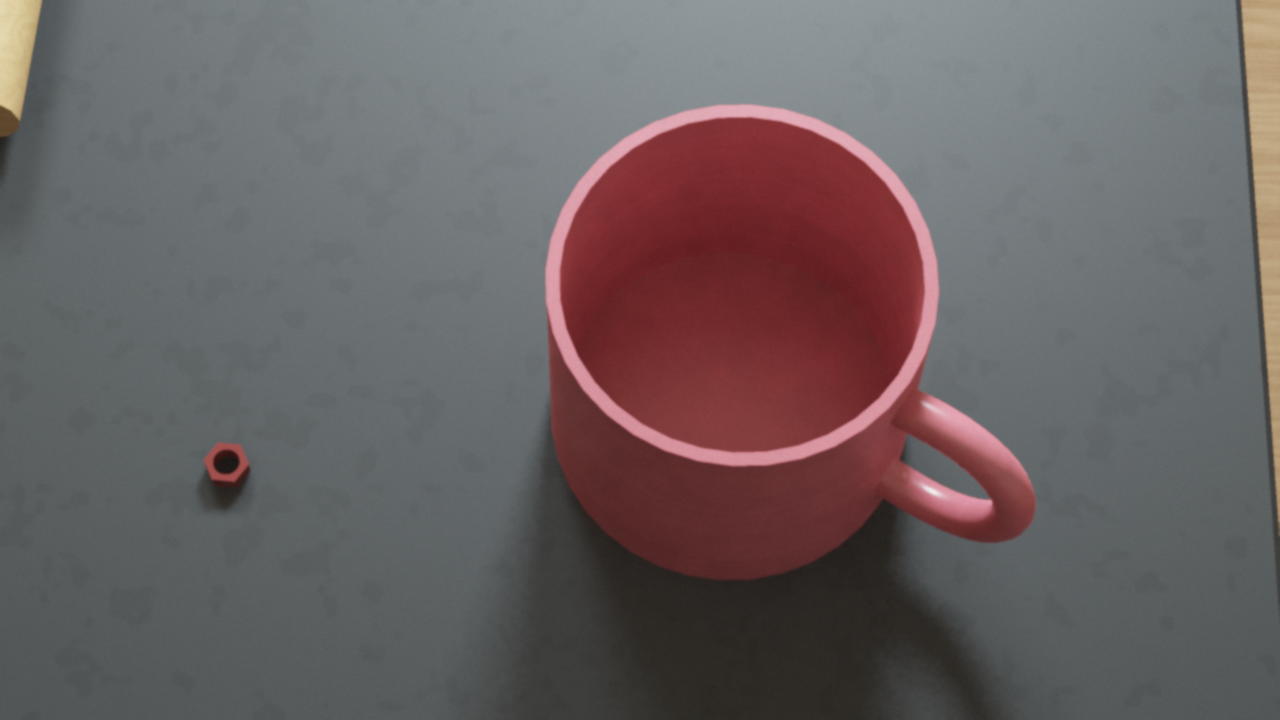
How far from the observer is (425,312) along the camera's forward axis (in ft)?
2.599

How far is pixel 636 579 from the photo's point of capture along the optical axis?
0.767 meters

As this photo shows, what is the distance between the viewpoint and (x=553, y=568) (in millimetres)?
767

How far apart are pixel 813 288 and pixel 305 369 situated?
128 mm

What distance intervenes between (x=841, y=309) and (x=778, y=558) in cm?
7.1

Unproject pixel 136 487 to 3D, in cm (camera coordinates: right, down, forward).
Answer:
(-12.3, 3.1, 77.4)

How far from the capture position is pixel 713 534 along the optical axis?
28.99 inches

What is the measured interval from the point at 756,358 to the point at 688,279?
27 millimetres

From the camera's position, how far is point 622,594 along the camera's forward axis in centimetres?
76.5

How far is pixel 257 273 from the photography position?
2.611 ft

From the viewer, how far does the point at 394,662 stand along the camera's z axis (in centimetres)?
75.8

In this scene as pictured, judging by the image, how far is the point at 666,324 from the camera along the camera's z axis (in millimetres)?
787

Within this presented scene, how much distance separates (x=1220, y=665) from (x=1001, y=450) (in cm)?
9.5

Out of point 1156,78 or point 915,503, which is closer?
point 915,503

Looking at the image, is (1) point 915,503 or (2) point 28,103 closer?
(1) point 915,503

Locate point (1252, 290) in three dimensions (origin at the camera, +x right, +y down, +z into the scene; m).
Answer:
(0.155, -0.018, 0.797)

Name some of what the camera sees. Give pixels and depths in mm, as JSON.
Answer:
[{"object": "nut", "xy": [222, 453], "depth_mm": 775}]
